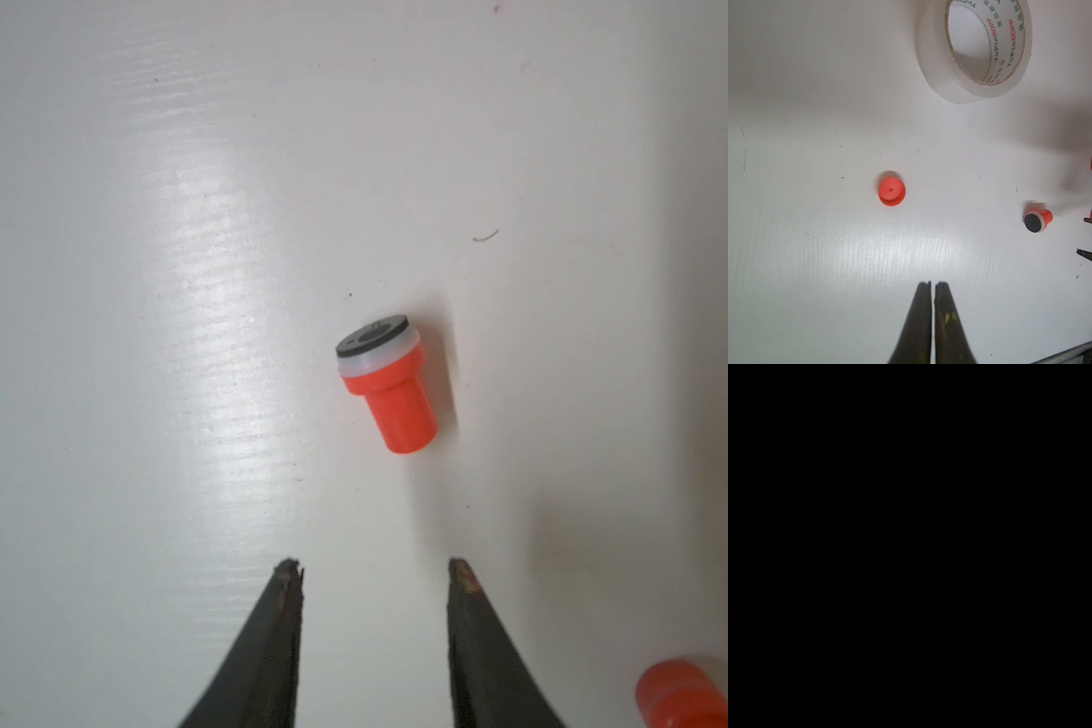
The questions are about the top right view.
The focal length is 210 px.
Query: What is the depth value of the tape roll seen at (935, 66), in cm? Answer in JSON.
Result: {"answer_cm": 17.9}
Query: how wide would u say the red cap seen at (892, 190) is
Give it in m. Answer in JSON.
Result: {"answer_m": 0.027}
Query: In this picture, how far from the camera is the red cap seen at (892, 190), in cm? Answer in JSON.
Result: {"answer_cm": 20.6}
